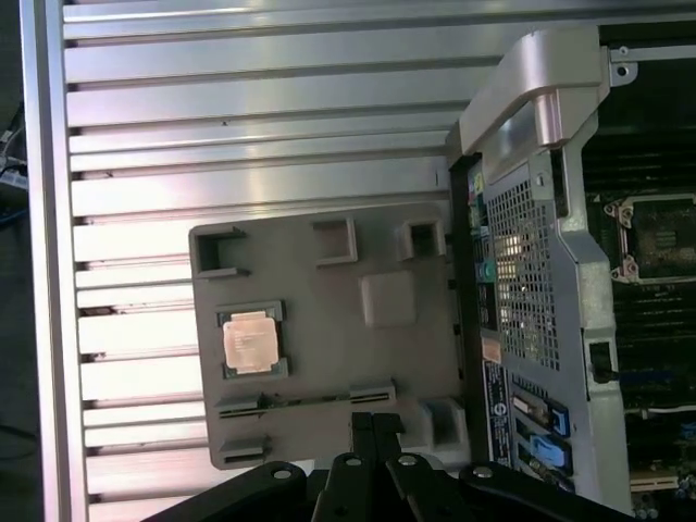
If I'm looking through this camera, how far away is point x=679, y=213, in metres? about 0.36 metres
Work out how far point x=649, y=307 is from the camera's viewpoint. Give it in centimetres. about 36 centimetres
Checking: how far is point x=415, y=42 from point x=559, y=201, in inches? about 9 inches
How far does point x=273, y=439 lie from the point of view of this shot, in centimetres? about 36 centimetres
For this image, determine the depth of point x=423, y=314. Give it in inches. about 15 inches
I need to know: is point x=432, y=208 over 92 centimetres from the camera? no
